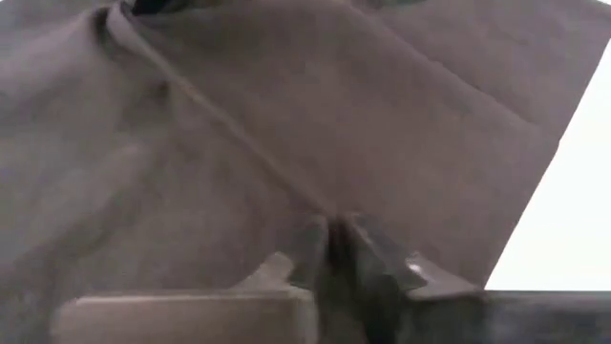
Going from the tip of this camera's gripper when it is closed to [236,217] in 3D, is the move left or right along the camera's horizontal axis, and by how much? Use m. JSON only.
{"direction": "left", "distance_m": 0.035}

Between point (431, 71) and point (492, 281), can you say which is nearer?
point (492, 281)

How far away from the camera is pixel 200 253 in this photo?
0.332 ft

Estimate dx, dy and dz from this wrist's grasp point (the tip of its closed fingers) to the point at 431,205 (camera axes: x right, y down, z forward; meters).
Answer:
(0.035, -0.008, 0.003)

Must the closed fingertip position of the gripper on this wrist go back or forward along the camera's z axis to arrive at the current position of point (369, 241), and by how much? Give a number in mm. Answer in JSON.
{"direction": "back", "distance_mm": 28}

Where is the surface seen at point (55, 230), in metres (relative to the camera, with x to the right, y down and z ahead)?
(-0.081, 0.018, 0.098)

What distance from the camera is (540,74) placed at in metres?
0.15

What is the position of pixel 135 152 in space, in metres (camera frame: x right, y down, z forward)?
(-0.064, -0.008, 0.113)

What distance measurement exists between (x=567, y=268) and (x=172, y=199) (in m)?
0.15

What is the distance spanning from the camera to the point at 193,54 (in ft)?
0.45

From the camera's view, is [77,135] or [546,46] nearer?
[77,135]

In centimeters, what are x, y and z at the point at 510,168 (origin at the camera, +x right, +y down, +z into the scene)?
(8.1, -0.2, 12.3)

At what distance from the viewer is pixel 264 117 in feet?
0.41

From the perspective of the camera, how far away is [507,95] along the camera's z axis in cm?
14.5

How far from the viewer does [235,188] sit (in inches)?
4.36

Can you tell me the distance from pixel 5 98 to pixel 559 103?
239mm

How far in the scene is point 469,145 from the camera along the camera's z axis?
4.96 inches

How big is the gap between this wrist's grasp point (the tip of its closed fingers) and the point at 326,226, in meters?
0.01

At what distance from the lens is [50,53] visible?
0.13 m

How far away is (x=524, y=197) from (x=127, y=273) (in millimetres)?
144

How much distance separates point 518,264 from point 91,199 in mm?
150

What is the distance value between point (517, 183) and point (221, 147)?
11.6 cm

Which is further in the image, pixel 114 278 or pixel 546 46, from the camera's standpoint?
pixel 546 46

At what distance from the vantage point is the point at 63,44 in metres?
0.13
